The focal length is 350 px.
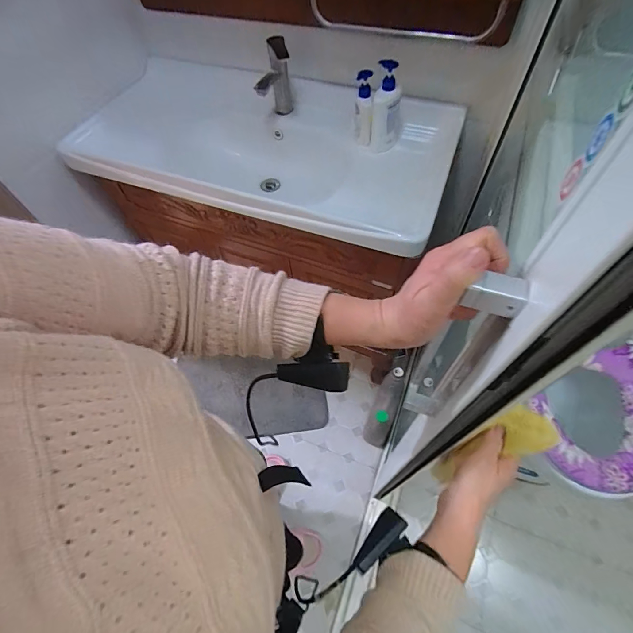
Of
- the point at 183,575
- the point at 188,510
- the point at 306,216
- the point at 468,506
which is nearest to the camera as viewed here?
the point at 183,575

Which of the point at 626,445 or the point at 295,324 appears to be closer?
the point at 295,324

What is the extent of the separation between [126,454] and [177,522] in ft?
0.166

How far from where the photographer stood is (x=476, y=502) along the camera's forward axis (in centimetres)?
38.6

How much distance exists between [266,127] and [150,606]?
3.681 feet

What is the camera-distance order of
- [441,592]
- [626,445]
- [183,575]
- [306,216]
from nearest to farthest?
[183,575] → [441,592] → [306,216] → [626,445]

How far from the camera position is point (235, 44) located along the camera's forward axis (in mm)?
1004

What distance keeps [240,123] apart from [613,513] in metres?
1.764

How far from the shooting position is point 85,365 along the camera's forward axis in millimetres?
200

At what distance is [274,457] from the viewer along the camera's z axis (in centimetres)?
126.1

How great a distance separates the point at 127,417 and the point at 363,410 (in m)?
1.177

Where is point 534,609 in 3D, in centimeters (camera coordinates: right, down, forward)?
(63.8, 85.8, 101.9)

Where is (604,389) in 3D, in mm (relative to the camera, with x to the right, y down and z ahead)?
(863, 220, 1044)

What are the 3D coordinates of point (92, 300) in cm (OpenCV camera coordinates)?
(-15.0, -1.1, 23.3)

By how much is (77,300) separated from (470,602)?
136.3cm

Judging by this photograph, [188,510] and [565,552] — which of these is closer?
[188,510]

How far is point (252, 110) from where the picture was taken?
1051 mm

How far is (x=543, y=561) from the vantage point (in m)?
1.091

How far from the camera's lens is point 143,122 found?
43.71 inches

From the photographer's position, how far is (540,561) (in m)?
1.092

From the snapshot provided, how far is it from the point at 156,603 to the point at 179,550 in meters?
0.028

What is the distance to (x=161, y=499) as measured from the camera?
20.7cm

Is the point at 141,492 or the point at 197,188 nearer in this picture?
the point at 141,492
